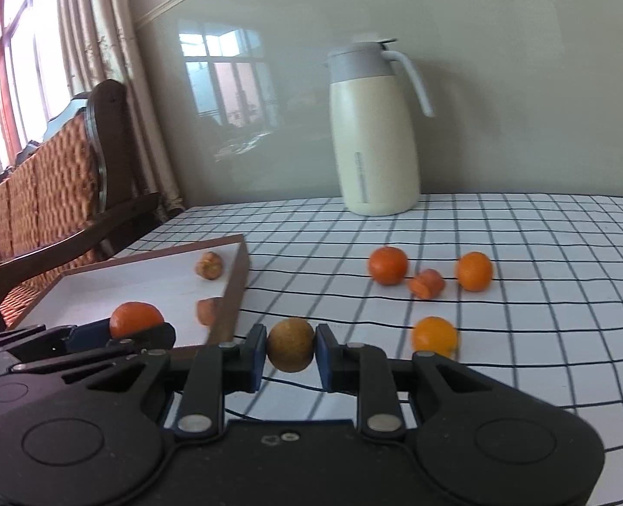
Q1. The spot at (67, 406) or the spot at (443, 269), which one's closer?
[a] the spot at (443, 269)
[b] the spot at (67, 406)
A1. b

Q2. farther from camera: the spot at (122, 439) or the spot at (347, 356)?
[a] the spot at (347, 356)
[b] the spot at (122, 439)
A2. a

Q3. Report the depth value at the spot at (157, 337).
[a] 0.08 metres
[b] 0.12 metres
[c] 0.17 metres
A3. c

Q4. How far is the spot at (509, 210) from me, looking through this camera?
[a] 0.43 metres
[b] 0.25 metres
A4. a

